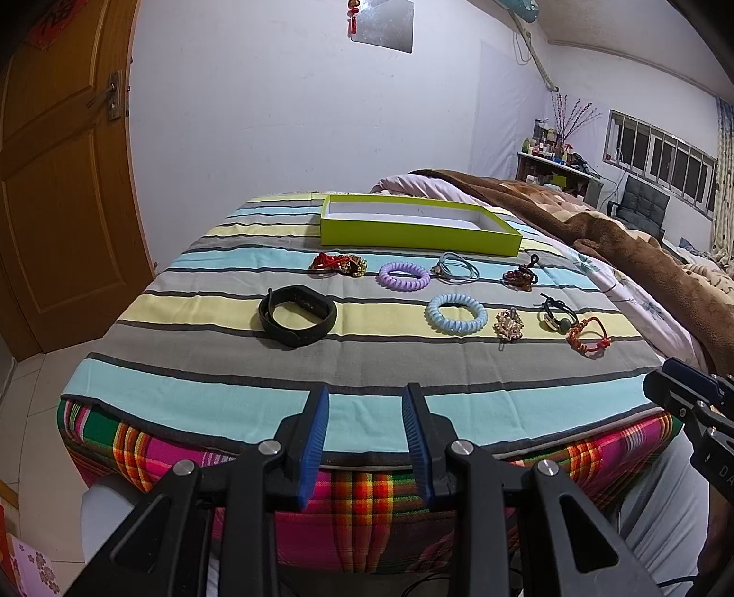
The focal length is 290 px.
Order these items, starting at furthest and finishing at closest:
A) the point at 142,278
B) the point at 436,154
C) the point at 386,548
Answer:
the point at 436,154 > the point at 142,278 > the point at 386,548

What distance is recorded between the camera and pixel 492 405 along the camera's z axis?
0.164m

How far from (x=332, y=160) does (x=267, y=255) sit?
4.121 ft

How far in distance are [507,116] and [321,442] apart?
2.587 m

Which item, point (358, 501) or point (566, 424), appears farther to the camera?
point (566, 424)

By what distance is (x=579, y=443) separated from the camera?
13.4 centimetres

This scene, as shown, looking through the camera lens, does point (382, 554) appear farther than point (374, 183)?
No

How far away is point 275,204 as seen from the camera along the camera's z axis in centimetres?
52.8

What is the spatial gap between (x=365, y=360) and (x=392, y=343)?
0.092 ft

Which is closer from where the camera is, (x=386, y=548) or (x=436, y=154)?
(x=386, y=548)

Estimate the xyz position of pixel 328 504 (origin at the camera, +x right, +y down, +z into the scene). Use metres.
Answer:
(-0.019, 0.099, 0.115)

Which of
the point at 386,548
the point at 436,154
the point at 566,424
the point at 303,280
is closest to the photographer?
the point at 386,548

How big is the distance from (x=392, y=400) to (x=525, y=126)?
2.819 metres

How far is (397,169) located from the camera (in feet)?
5.292

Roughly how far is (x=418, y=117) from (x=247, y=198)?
1.090m

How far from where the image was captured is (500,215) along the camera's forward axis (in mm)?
563

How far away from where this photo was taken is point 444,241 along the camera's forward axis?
1.191ft

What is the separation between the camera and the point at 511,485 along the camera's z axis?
2.36 inches

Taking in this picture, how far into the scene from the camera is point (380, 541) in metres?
0.115

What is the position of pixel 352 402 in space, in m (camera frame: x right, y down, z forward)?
(-0.008, 0.062, 0.166)

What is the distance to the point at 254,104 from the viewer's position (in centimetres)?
103.8

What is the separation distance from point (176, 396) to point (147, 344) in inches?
2.91

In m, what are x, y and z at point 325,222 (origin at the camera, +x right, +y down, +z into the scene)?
(-0.050, -0.092, 0.343)
